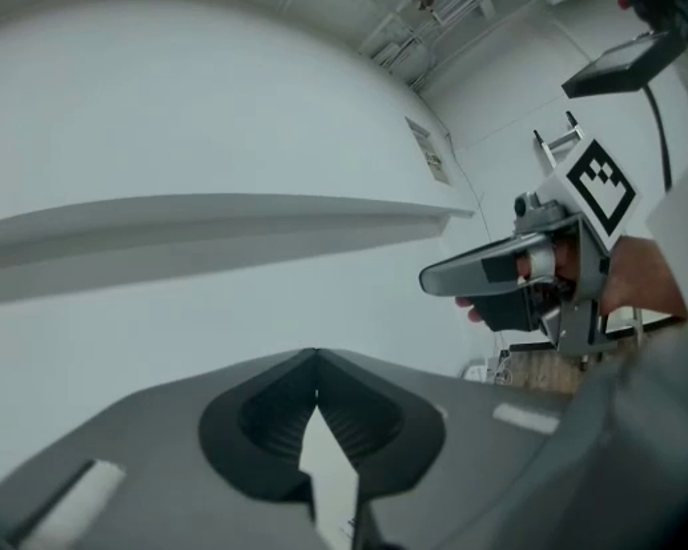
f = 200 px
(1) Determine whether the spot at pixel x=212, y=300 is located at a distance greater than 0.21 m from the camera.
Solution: Yes
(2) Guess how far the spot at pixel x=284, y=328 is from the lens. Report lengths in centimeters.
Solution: 56.9
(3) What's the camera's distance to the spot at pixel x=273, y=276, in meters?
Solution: 0.579
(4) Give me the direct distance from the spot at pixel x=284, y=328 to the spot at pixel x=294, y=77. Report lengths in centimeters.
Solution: 95.3
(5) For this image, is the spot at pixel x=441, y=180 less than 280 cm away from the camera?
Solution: Yes
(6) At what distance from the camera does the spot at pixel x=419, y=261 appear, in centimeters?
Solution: 113.1
